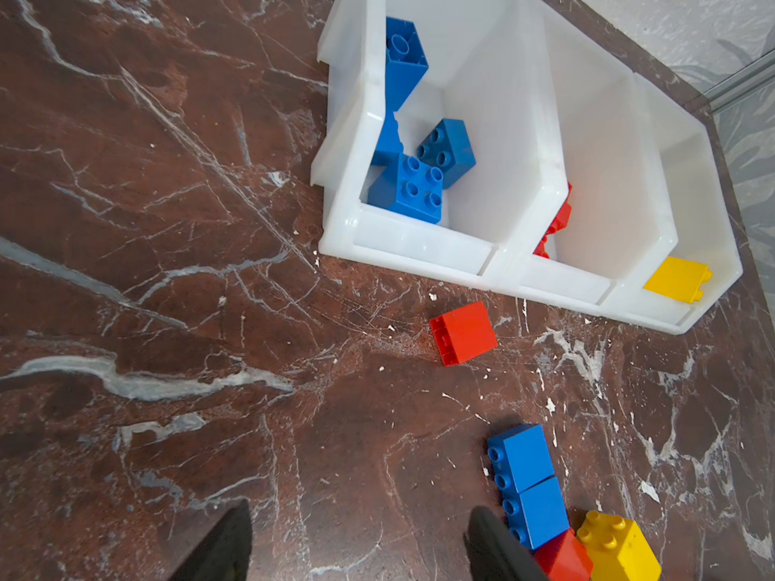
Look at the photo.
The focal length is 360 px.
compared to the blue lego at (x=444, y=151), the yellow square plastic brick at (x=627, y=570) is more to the right in this shot.
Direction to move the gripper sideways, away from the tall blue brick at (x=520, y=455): left.
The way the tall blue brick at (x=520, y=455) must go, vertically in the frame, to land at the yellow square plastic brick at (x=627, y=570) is down.
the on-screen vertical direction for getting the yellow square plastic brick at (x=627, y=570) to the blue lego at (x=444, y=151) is up
